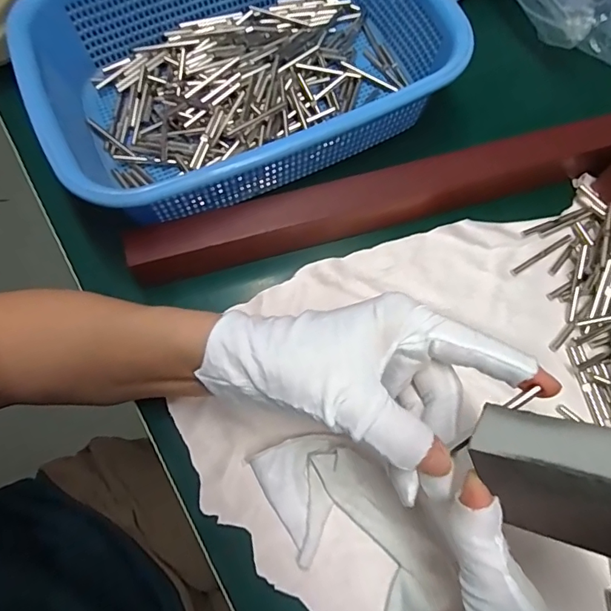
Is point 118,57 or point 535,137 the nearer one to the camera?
point 535,137

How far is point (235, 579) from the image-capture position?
269 mm

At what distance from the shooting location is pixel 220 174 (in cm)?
27.5

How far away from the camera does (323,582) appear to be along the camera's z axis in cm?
26.7

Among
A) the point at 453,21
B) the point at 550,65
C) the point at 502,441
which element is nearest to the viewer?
the point at 502,441

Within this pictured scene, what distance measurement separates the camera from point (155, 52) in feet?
1.241

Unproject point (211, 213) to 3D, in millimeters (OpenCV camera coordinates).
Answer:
(-60, -60, 304)

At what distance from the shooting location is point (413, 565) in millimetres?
261

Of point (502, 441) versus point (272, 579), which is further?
point (272, 579)

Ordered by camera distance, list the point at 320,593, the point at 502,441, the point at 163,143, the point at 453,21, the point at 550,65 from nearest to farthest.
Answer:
the point at 502,441
the point at 320,593
the point at 453,21
the point at 163,143
the point at 550,65

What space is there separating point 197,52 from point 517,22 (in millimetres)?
281

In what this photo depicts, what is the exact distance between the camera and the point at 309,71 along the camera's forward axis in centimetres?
37.6

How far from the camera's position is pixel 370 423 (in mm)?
193

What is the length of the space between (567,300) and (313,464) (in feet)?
0.666

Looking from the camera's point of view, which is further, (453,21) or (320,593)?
(453,21)

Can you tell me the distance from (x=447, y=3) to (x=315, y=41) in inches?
4.49

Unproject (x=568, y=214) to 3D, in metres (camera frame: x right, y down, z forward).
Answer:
(0.192, -0.067, 0.333)

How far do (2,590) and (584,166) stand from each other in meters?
0.433

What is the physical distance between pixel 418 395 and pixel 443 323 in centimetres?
4.1

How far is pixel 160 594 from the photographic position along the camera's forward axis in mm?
387

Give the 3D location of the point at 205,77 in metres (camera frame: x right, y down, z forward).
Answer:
(-0.079, -0.181, 0.368)

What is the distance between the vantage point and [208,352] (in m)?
0.225
